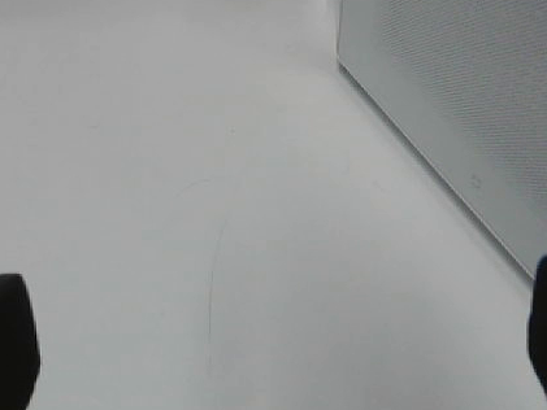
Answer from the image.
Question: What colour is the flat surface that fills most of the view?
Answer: The surface is white or very light grey.

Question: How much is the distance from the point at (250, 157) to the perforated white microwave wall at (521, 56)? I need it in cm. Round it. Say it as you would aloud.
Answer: twenty-one centimetres

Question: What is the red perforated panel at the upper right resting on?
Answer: The panel is white or light grey, not red; it's on a pale surface.

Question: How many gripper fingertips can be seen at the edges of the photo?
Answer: Two

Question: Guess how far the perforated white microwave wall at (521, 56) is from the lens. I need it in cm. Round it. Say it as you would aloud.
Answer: thirty-five centimetres

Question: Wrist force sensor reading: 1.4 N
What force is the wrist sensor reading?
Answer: 1.4 N

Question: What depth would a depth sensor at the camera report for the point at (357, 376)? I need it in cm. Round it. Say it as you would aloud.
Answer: thirty-eight centimetres

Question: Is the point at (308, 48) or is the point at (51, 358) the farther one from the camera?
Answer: the point at (308, 48)

